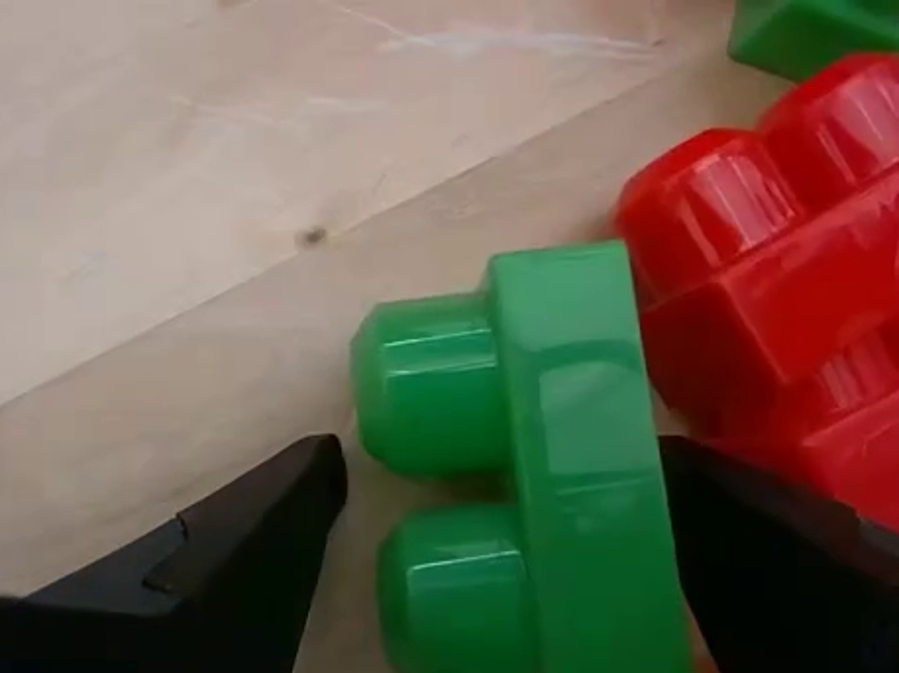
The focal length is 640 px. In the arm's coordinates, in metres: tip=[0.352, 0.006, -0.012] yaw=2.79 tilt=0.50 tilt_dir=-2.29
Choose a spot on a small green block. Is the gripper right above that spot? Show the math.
Small green block: at (548, 489)
Spot straight below the gripper: (484, 469)
Offset right in the picture ≈ -0.003 m
Offset up in the picture ≈ 0.000 m
Picture right, in the arm's axes = (cos(yaw), sin(yaw)) = (cos(2.79), sin(2.79)) = (-0.939, 0.344)
Picture up, in the arm's axes = (-sin(yaw), cos(yaw)) = (-0.344, -0.939)
Move = offset right × picture right + offset up × picture up = -0.003 × (-0.939, 0.344) + 0.000 × (-0.344, -0.939) = (0.003, -0.001) m
Target = tip + move = (0.352, 0.006) + (0.003, -0.001) = (0.355, 0.005) m
Length of the move = √(0.003² + (-0.001)²) = 0.003 m
Lined up (within 0.02 m)? 0.003 < 0.02, so yes
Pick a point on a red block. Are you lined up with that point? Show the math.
Red block: at (831, 256)
Spot straight below the gripper: (484, 469)
Offset right in the picture ≈ 0.040 m
Offset up in the picture ≈ 0.031 m
Picture right, in the arm's axes = (cos(yaw), sin(yaw)) = (cos(2.79), sin(2.79)) = (-0.939, 0.344)
Picture up, in the arm's axes = (-sin(yaw), cos(yaw)) = (-0.344, -0.939)
Move = offset right × picture right + offset up × picture up = 0.040 × (-0.939, 0.344) + 0.031 × (-0.344, -0.939) = (-0.048, -0.015) m
Target = tip + move = (0.352, 0.006) + (-0.048, -0.015) = (0.304, -0.009) m
Length of the move = √((-0.048)² + (-0.015)²) = 0.050 m
Lined up (within 0.02 m)? 0.050 ≥ 0.02, so no
